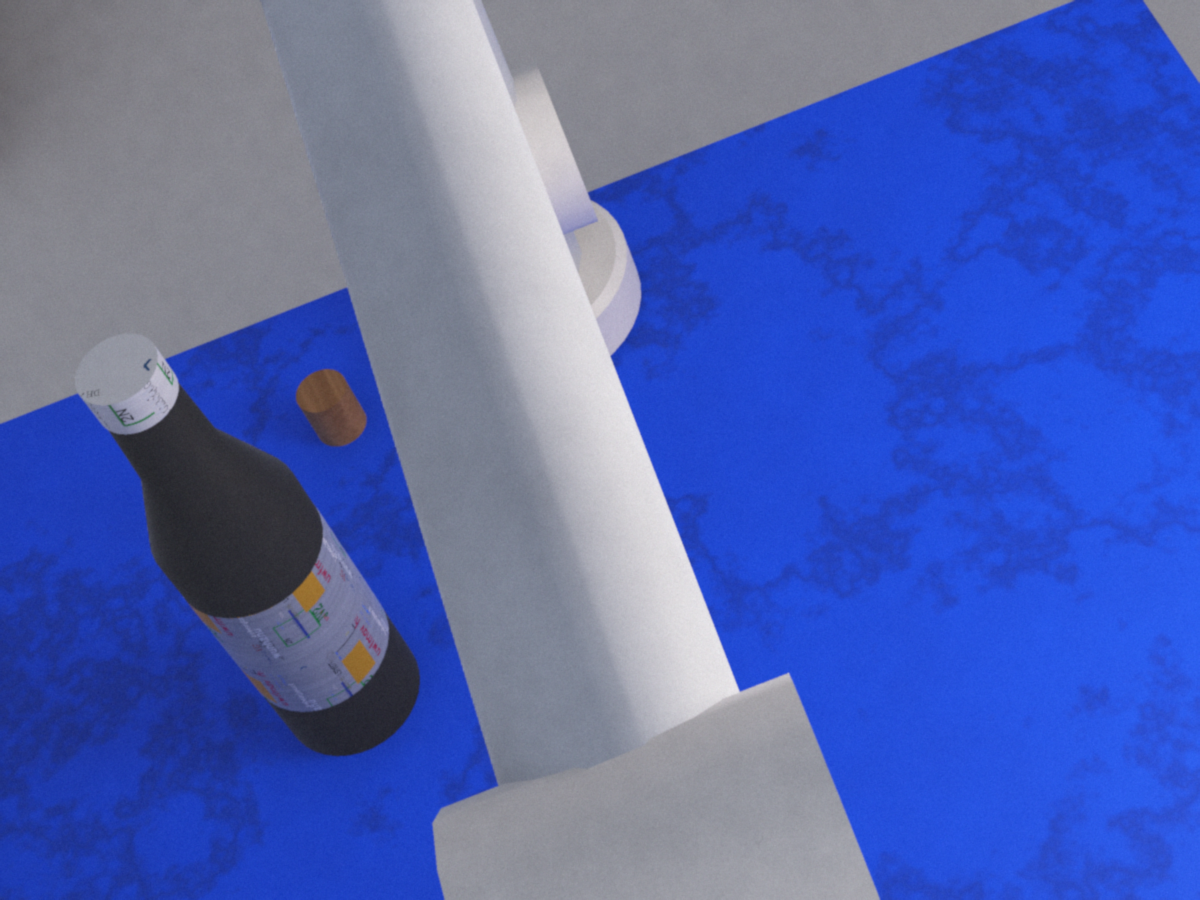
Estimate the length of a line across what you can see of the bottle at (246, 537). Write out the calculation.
Real size ≈ 5.8 cm
Opposite edges: (179, 591), (305, 491)
Size in the image = sqrt((305 - 179)^2 + (591 - 491)^2) = 161 px
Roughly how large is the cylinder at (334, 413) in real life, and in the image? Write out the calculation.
Real size ≈ 3.6 cm
Opposite edges: (310, 374), (352, 441)
Size in the image = sqrt((352 - 310)^2 + (441 - 374)^2) = 79 px
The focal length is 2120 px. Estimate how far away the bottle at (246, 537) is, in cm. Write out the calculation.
Depth = focal length * real size / size in the image = 2120 * 5.8 / 161 = 76.4 cm
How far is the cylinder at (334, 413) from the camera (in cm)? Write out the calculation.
Depth = focal length * real size / size in the image = 2120 * 3.6 / 79 = 96.6 cm
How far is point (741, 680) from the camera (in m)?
0.851
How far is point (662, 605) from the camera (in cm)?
45.4
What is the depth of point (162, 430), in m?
0.722
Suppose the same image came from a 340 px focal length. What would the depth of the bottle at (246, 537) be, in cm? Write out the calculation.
Depth = focal length * real size / size in the image = 340 * 5.8 / 161 = 12.2 cm
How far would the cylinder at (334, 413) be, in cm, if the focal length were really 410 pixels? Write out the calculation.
Depth = focal length * real size / size in the image = 410 * 3.6 / 79 = 18.7 cm
